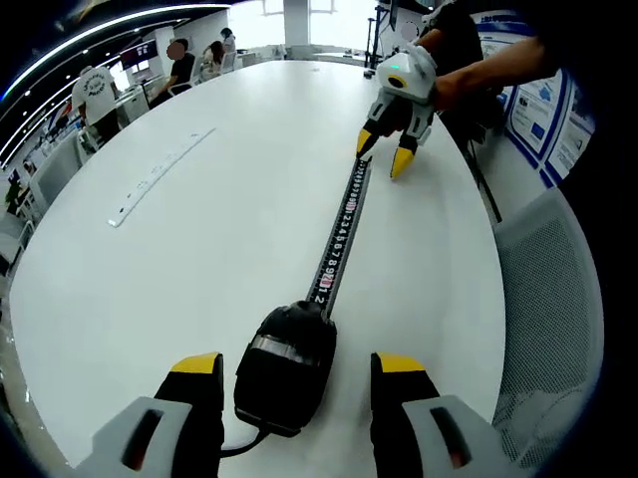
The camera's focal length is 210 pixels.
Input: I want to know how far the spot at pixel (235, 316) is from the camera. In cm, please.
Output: 18.6 cm
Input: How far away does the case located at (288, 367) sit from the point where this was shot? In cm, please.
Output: 9.5 cm
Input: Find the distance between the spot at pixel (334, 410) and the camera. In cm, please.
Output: 14.1 cm
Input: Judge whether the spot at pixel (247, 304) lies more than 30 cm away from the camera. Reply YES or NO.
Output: NO
